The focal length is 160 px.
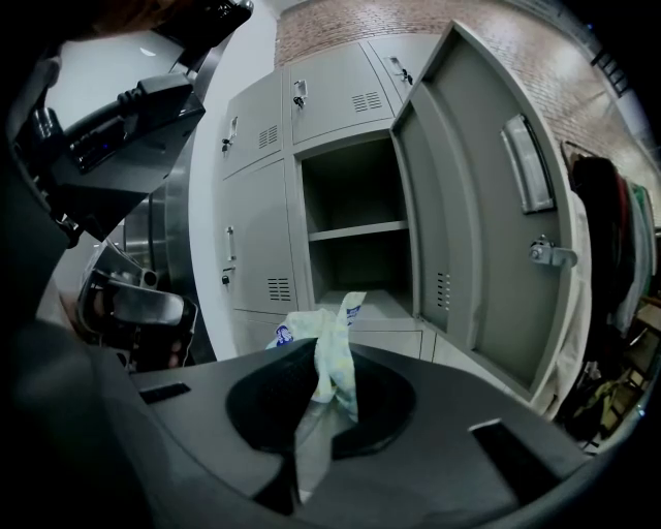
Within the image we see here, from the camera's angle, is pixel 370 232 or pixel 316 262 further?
pixel 316 262

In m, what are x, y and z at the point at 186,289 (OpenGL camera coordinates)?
(-0.423, -0.080, -0.365)

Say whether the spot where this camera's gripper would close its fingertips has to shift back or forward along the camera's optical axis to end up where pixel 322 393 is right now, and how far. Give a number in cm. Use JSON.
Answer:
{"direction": "back", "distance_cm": 2.1}

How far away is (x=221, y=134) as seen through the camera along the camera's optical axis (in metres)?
0.44

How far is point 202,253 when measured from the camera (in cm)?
43.7

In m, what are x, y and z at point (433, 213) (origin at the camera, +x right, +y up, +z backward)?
(0.178, 0.085, -0.230)

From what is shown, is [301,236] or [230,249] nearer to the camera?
[301,236]

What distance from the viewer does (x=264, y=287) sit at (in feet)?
1.38

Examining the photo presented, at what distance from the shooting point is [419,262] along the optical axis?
0.29 meters

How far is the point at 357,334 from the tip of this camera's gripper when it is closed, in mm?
276

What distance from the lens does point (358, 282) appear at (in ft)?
2.42

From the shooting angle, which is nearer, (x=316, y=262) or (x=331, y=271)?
(x=316, y=262)

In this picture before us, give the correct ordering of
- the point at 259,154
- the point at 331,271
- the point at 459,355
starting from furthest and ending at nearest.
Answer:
the point at 331,271 → the point at 259,154 → the point at 459,355

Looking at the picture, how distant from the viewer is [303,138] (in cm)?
34.0

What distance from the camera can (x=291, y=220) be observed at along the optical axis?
14.67 inches

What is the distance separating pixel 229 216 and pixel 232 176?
13.7cm

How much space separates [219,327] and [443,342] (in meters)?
0.67

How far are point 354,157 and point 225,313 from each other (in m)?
0.68

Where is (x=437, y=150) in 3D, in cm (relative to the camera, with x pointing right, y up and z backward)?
(15.8, 16.4, -16.9)

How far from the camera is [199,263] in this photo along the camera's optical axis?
42.4cm

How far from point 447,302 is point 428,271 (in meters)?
0.07

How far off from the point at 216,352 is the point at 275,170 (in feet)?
2.01

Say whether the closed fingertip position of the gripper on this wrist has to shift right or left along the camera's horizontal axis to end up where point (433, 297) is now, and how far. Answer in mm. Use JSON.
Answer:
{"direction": "right", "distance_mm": 202}

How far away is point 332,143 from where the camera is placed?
1.062 feet

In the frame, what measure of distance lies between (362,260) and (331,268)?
163mm

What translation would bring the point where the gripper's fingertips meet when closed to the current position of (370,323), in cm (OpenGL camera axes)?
(10.1, -8.5, -22.7)

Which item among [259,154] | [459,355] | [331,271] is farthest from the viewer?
[331,271]
